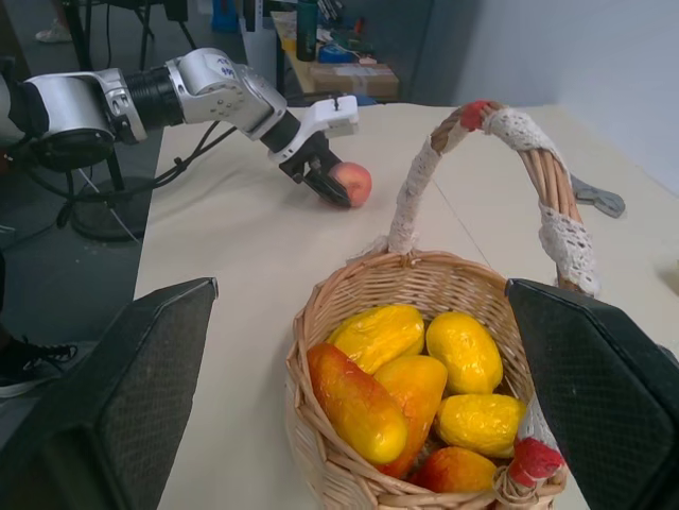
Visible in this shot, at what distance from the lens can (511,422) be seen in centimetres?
27.9

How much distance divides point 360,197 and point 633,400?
1.446 ft

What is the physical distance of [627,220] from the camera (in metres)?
0.586

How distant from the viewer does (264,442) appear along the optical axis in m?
0.313

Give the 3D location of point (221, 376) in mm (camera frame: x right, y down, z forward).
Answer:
(-93, 102, 348)

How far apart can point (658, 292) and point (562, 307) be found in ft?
1.730

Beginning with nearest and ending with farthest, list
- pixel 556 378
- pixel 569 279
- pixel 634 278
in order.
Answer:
pixel 556 378, pixel 569 279, pixel 634 278

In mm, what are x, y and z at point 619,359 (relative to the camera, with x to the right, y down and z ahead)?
(45, 16, 64)

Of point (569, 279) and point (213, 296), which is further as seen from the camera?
point (569, 279)

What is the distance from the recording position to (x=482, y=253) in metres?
0.495

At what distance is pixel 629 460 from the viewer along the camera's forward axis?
61mm

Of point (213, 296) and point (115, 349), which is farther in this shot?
point (213, 296)

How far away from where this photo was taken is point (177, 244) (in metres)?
0.453

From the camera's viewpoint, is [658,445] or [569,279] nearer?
[658,445]

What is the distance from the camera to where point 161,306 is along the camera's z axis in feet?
0.238

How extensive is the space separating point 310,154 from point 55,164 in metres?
0.236

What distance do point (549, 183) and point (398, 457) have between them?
157 millimetres

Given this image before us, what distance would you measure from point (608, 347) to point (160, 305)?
0.245 feet

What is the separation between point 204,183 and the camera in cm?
53.1

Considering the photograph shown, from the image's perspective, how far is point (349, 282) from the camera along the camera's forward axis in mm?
311

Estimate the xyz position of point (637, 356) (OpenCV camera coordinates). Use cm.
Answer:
(4.7, 1.6, 6.3)

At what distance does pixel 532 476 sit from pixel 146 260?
1.275 feet

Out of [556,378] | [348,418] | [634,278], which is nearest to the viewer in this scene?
[556,378]
